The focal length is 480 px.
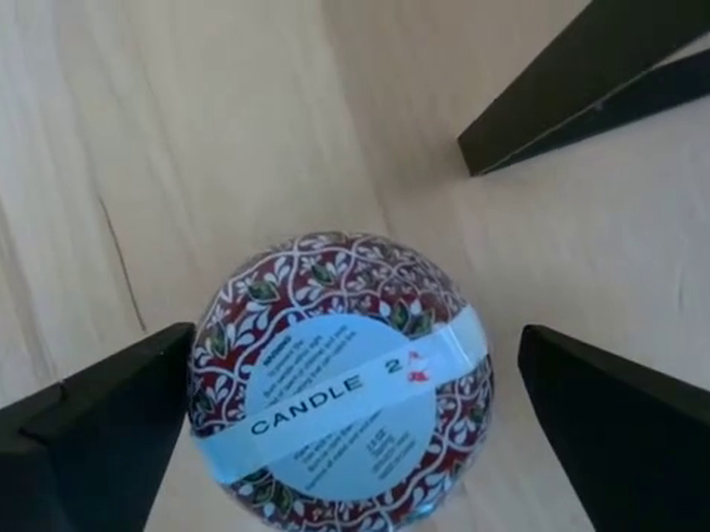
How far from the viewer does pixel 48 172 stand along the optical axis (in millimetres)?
121

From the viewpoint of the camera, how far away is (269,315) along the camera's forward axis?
0.085 m

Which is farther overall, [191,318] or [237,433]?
[191,318]

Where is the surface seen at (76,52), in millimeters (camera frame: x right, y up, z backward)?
(-73, 56, -119)

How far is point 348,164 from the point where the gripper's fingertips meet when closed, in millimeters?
46

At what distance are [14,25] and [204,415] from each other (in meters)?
0.114

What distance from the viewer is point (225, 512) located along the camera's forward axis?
4.99 inches

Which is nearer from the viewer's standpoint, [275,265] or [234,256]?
[275,265]

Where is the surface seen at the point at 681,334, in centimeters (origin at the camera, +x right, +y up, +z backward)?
(8.4, -1.8, -13.0)

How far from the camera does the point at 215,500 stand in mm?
127

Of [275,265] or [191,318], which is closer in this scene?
[275,265]

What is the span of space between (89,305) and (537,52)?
13.4cm

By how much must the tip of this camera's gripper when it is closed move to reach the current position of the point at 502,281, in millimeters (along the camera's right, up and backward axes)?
(36, 14, -17)

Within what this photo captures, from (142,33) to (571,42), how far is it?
103 mm

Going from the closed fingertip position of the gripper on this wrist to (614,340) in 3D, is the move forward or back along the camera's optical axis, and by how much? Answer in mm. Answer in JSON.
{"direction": "forward", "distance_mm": 19}

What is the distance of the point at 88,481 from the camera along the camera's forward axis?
6.3cm

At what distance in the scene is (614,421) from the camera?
8.2cm

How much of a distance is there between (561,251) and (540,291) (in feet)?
0.038

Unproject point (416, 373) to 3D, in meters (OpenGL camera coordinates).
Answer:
(0.011, -0.019, -0.087)

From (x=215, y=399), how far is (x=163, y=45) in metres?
0.092

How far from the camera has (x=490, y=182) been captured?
12.6 cm

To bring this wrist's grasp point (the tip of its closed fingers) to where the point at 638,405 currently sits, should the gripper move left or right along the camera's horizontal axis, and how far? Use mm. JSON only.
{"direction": "right", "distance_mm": 41}

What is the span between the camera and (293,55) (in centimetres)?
12.2

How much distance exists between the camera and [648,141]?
0.127m

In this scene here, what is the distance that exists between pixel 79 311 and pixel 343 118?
0.284 feet
